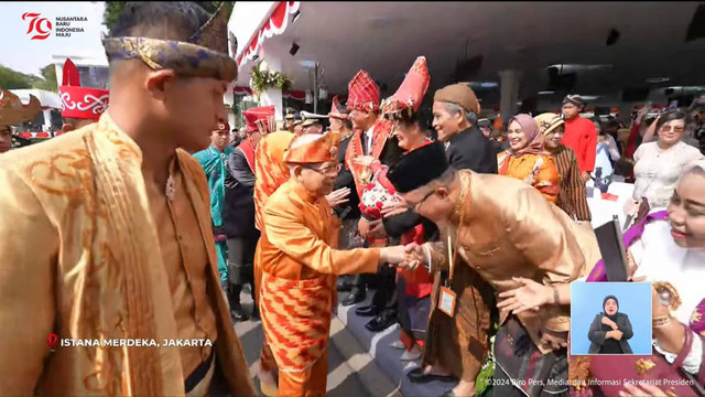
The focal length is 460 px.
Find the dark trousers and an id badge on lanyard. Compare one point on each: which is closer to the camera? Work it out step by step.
Dark trousers: pixel (240, 267), depth: about 384.1 cm
Id badge on lanyard: pixel (446, 289), depth: about 205.1 cm
Compare the depths: 205.1 < 384.1
Closer to the camera: id badge on lanyard
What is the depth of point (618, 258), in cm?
129.7
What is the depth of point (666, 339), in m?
1.358
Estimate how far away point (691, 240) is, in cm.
141.6
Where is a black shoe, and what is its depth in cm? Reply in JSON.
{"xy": [427, 377], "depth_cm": 257.1}
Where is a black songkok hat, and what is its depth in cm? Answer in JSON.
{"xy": [419, 168], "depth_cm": 163.1}
